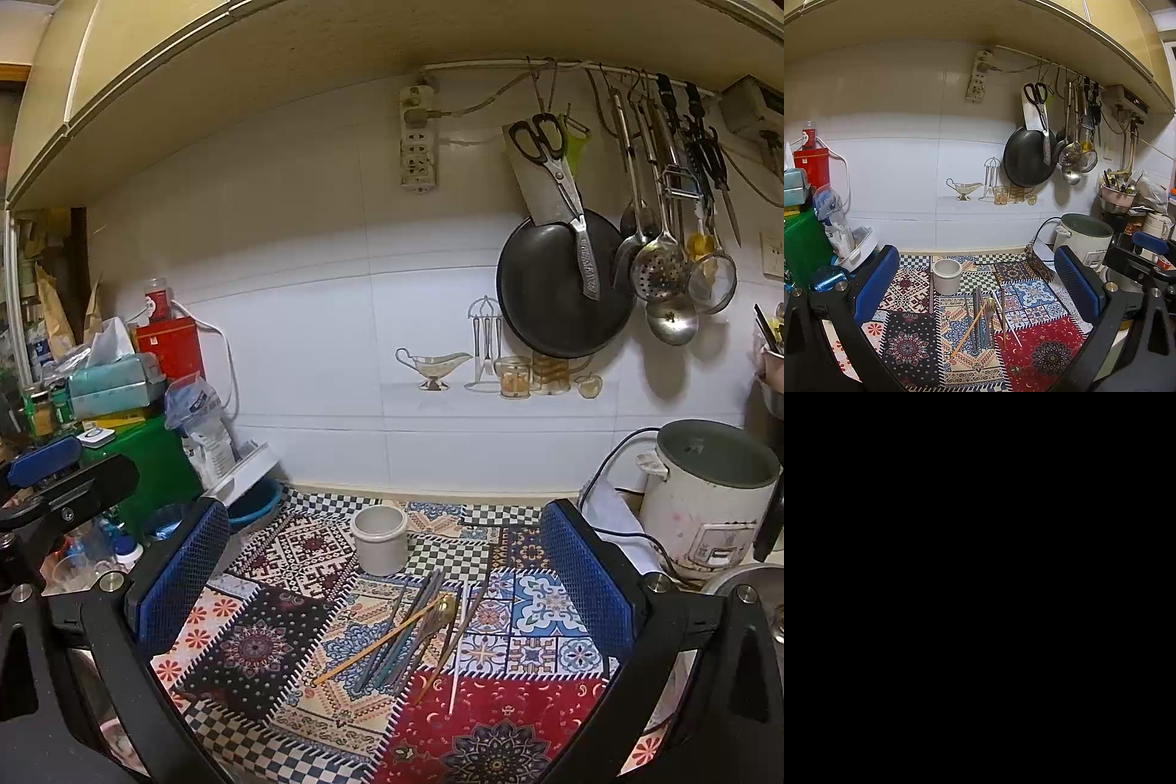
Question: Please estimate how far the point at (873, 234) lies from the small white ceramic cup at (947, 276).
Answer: around 27.4 centimetres

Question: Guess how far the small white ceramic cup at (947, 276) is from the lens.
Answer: around 49.0 centimetres

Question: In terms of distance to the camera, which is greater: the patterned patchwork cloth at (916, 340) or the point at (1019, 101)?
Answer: the point at (1019, 101)

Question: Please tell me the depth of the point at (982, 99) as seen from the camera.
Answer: around 58.3 centimetres

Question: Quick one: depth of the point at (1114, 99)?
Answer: around 61.3 centimetres

